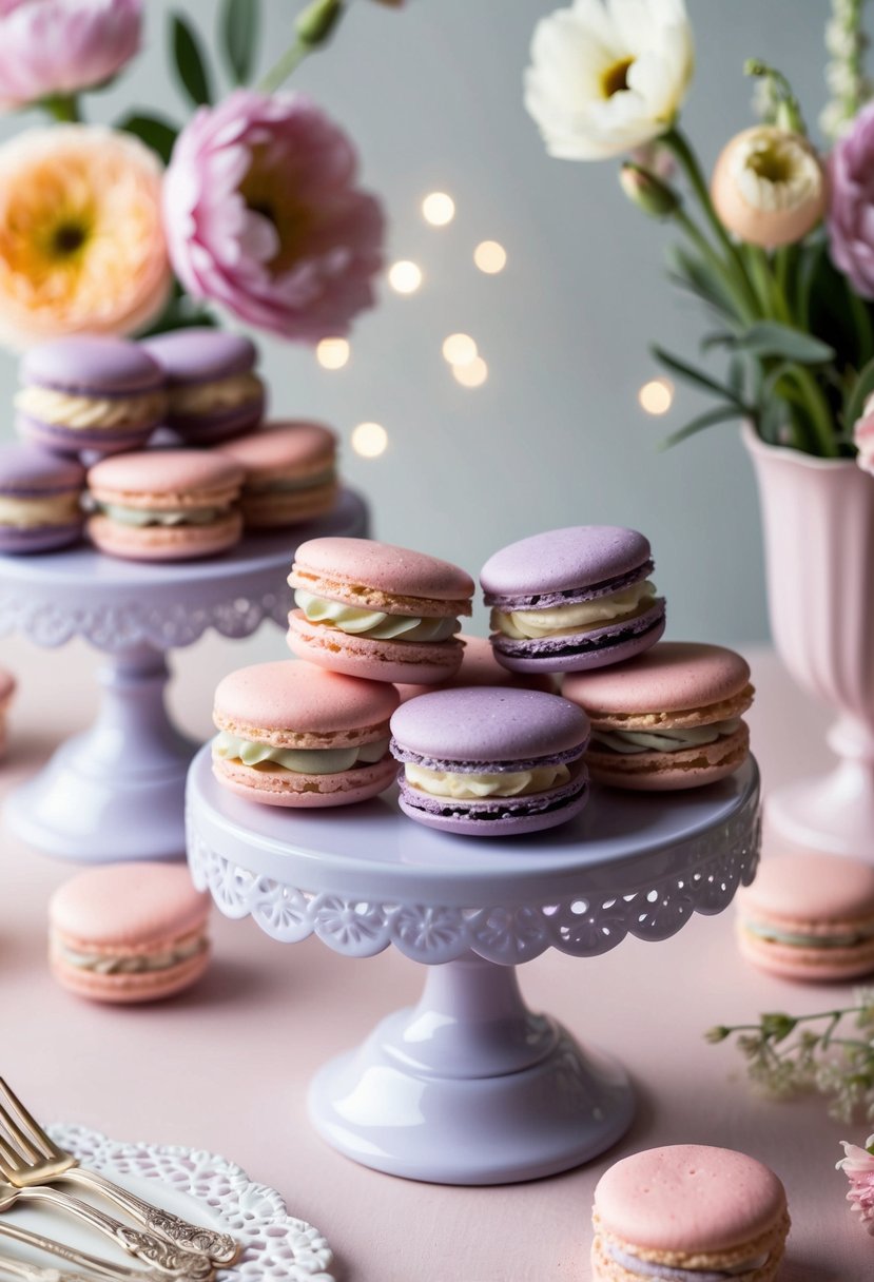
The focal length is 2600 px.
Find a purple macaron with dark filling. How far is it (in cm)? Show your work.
Position in the image: (491, 760)
Edge pixels: (393, 755), (583, 765)
Apparent size = sqrt((583 - 393)^2 + (765 - 755)^2) = 190 px
True size ≈ 4.7 cm
Depth = focal length * true size / apparent size = 2600 * 4.7 / 190 = 64.3 cm
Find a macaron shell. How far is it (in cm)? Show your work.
Position in the image: (305, 783)
Edge pixels: (218, 781), (392, 782)
Apparent size = sqrt((392 - 218)^2 + (782 - 781)^2) = 174 px
True size ≈ 4.5 cm
Depth = focal length * true size / apparent size = 2600 * 4.5 / 174 = 67.2 cm
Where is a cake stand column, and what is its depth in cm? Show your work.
Position in the image: (470, 1086)
Edge pixels: (311, 1086), (629, 1088)
Apparent size = sqrt((629 - 311)^2 + (1088 - 1086)^2) = 318 px
True size ≈ 8.7 cm
Depth = focal length * true size / apparent size = 2600 * 8.7 / 318 = 71.1 cm
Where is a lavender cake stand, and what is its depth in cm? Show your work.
Position in the image: (471, 950)
Edge pixels: (230, 915), (749, 881)
Apparent size = sqrt((749 - 230)^2 + (915 - 881)^2) = 520 px
True size ≈ 13.4 cm
Depth = focal length * true size / apparent size = 2600 * 13.4 / 520 = 67.0 cm
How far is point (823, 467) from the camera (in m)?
0.831
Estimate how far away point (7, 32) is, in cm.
90.4
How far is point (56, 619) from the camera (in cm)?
83.0
